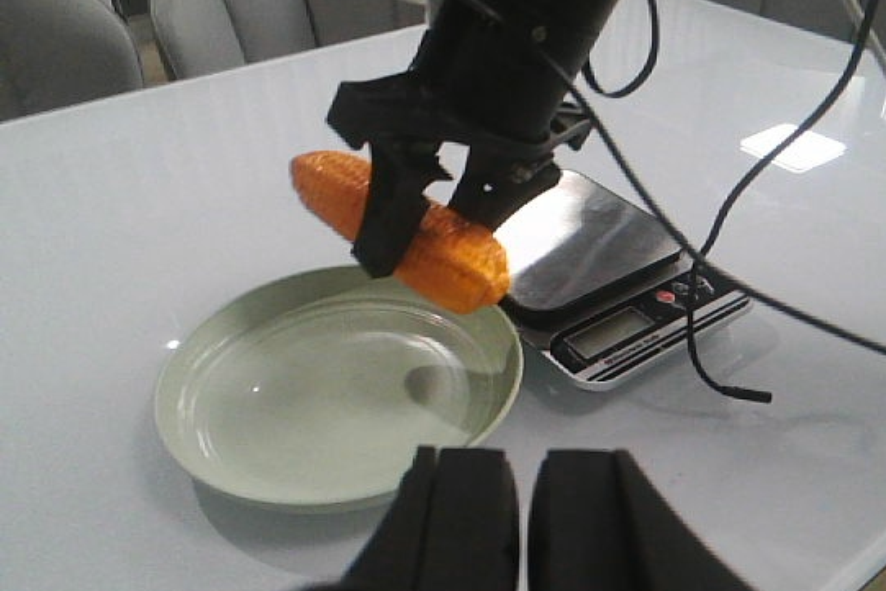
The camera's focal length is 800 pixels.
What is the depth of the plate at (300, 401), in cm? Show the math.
Real span ≈ 19.3 cm
Opposite edges: (156, 388), (518, 388)
Span in the image = 518 − 156 = 362 px
Depth = focal length × real span / span in the image = 800 × 19.3 / 362 = 42.7 cm
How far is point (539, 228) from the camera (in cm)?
54.0
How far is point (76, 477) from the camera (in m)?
0.418
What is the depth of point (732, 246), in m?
0.592
